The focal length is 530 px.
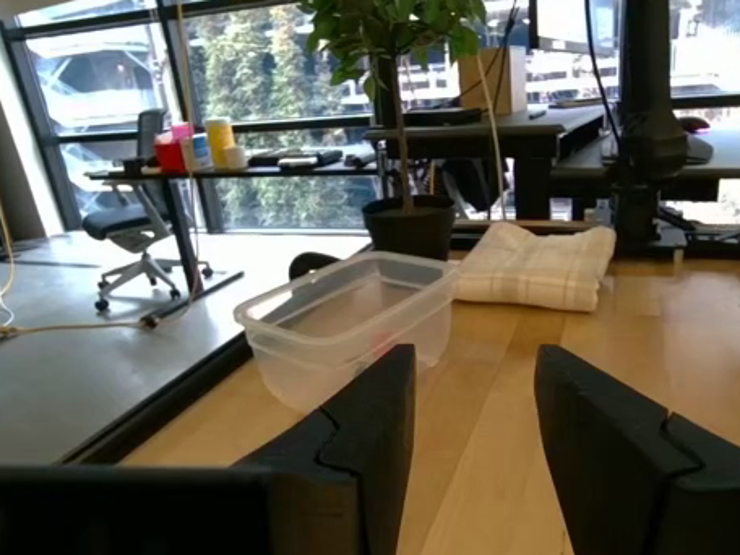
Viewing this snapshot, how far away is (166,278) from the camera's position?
10.803ft

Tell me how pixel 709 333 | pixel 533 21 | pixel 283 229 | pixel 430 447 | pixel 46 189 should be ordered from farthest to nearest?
pixel 46 189 → pixel 283 229 → pixel 533 21 → pixel 709 333 → pixel 430 447

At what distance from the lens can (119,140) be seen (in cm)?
411.2

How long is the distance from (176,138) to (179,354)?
0.98 m

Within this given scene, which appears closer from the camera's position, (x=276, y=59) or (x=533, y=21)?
(x=533, y=21)

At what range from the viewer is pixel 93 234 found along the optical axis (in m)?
3.23

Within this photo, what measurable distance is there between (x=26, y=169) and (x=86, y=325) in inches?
75.96

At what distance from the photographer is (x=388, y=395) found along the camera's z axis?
0.08 meters

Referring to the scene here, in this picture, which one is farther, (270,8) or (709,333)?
(270,8)

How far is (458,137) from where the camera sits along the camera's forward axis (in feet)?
3.63

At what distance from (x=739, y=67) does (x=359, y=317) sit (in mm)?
3161

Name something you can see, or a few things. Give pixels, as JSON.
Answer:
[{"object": "clear tupperware", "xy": [346, 312]}]

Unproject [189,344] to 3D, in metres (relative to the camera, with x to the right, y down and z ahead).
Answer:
(-0.860, 0.325, 2.640)

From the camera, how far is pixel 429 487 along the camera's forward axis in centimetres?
33.6

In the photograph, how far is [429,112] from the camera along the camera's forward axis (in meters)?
1.26

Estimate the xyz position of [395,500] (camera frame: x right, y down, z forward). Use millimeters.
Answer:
(4, 35, 82)

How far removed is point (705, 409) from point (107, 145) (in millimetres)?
4529

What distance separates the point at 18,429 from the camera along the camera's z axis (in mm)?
2105
